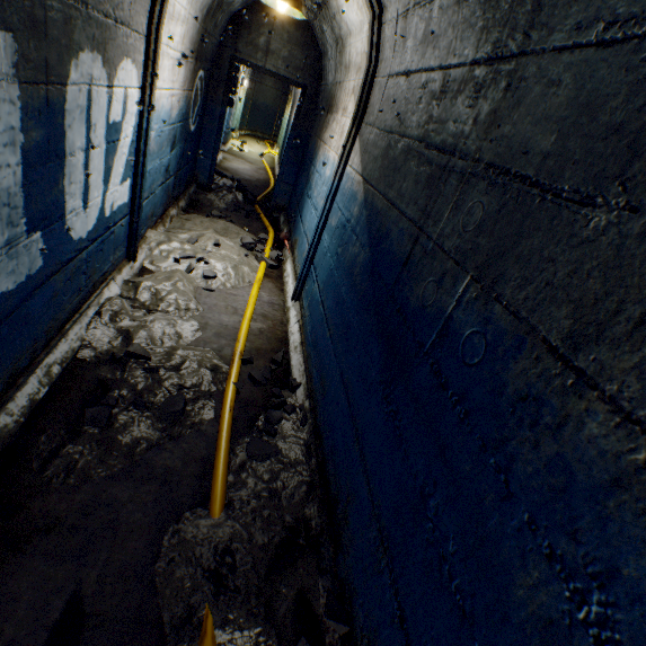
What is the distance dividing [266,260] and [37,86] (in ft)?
10.6

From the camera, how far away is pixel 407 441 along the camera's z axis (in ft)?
4.52

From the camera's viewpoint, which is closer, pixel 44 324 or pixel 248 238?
pixel 44 324

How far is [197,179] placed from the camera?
20.8ft

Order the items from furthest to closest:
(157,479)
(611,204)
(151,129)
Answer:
1. (151,129)
2. (157,479)
3. (611,204)

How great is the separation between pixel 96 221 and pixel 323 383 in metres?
1.91

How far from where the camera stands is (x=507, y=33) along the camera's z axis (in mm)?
1277

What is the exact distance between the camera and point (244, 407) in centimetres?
255

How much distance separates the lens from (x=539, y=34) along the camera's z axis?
3.69ft

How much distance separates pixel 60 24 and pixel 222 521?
7.77 feet

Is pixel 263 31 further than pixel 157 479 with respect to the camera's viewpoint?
Yes

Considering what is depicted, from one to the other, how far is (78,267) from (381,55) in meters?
2.67

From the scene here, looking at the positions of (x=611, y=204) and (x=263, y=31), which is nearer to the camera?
(x=611, y=204)

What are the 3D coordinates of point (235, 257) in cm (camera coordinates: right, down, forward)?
(-109, -81, 444)

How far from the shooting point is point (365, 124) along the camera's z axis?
2.89 metres

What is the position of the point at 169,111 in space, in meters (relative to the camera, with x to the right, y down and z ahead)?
(-1.57, -2.17, 3.63)

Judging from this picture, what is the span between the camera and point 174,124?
3.95 m

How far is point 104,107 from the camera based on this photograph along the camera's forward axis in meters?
2.14

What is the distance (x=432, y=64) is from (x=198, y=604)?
2.75 m

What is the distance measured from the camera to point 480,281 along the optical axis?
118 centimetres

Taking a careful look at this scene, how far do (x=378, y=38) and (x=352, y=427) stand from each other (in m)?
2.83

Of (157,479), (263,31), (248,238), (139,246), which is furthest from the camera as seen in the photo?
(263,31)

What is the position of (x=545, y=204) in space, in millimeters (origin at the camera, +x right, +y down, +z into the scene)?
(614, -328, 997)
